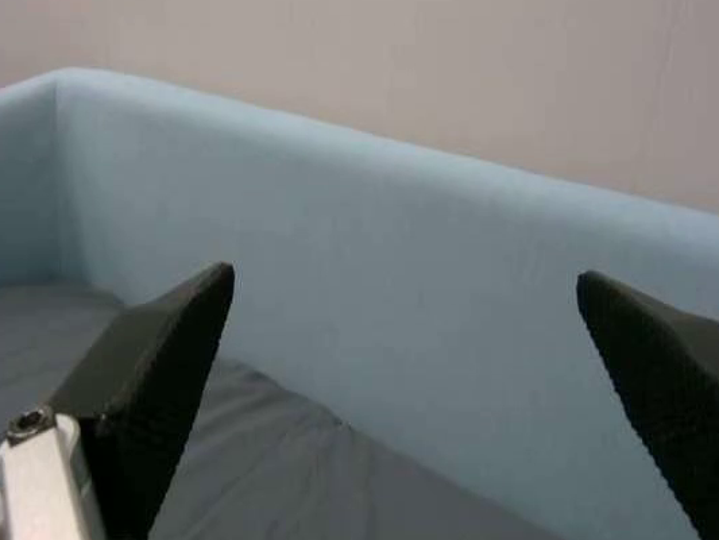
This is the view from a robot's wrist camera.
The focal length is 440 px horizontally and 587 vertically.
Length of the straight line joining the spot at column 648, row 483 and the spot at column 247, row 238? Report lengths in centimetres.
It's about 70.6 cm.
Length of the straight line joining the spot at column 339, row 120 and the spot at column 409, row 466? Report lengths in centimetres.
It's about 49.2 cm.
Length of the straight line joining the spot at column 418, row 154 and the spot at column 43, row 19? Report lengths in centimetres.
It's about 105.2 cm.
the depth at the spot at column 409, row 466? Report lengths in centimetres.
Roughly 65.7 cm.
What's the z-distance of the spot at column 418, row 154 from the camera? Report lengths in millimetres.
694 mm, roughly.
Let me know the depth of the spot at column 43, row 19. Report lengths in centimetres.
Roughly 112.9 cm.
